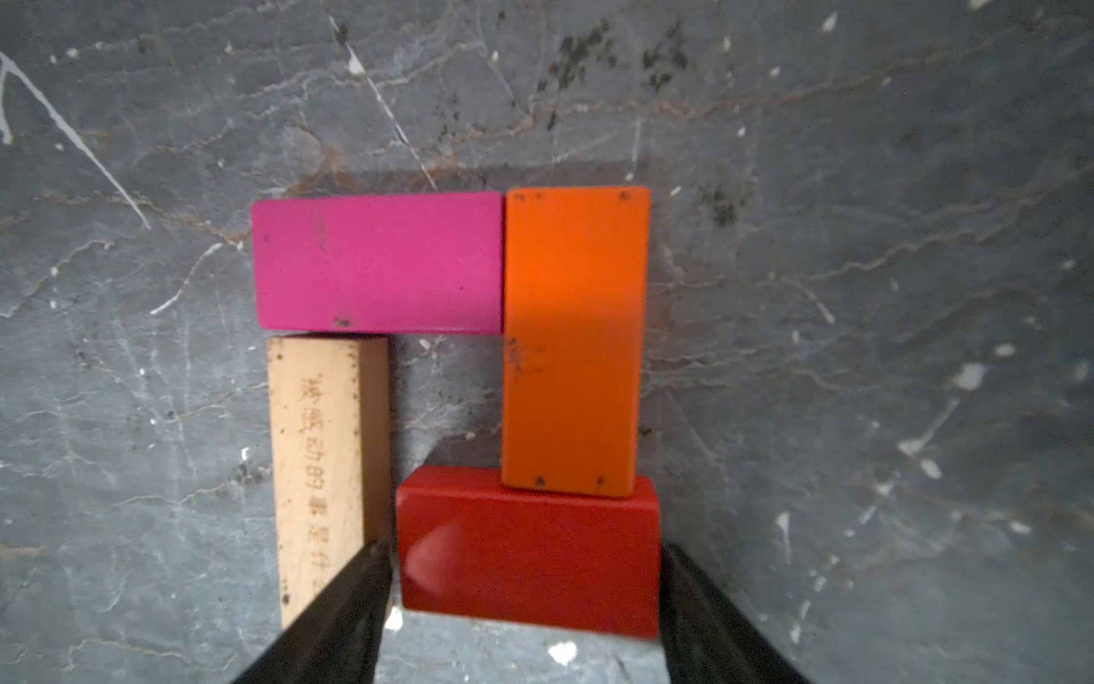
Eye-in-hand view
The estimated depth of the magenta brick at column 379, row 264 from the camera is 8.5 cm.
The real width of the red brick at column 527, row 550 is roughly 2.9 cm.
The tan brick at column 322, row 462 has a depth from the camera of 9.4 cm.
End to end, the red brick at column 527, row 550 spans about 6.0 cm.
